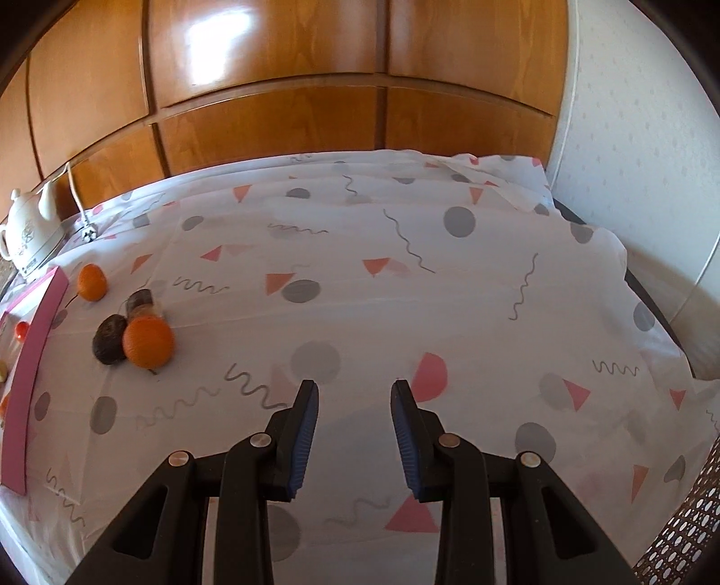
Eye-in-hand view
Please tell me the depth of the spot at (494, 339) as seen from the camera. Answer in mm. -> 183 mm
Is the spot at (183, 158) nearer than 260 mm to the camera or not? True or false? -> false
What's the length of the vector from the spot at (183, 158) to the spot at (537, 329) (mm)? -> 564 mm
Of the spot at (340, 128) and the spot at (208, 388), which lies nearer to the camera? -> the spot at (208, 388)
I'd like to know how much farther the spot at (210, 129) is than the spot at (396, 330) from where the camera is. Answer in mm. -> 152 mm
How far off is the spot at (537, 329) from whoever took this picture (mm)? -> 187 mm
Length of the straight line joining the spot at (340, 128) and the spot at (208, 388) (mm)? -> 427 mm
